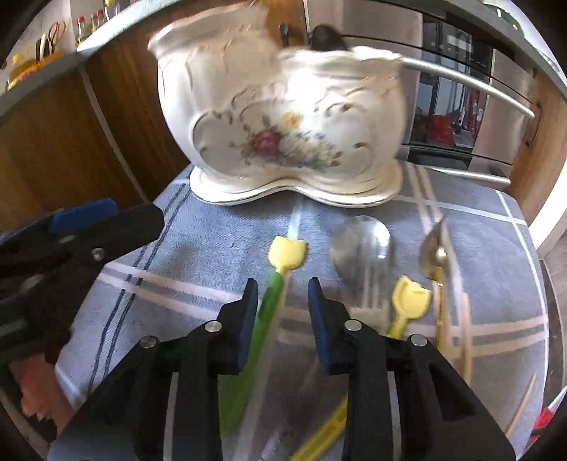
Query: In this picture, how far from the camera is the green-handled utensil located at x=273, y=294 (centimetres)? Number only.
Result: 13.3
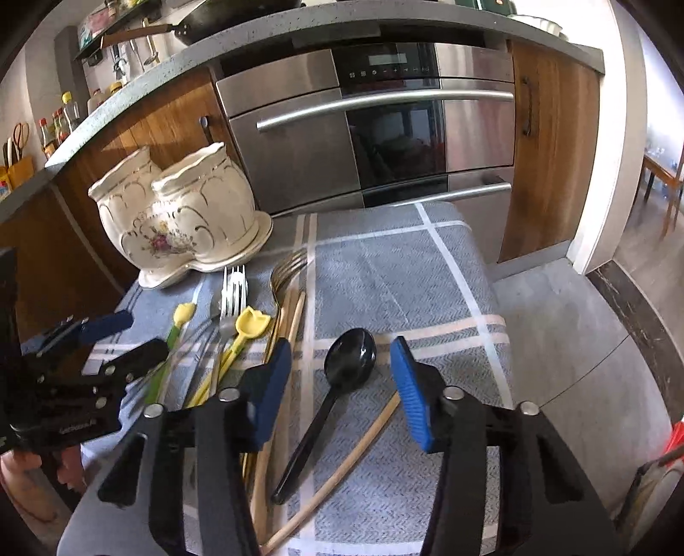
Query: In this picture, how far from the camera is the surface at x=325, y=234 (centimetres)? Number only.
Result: 26.7
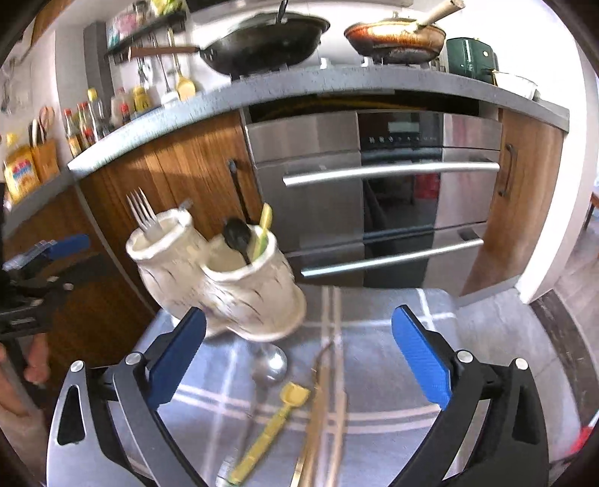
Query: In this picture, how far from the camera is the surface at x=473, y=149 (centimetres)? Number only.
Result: 38.7
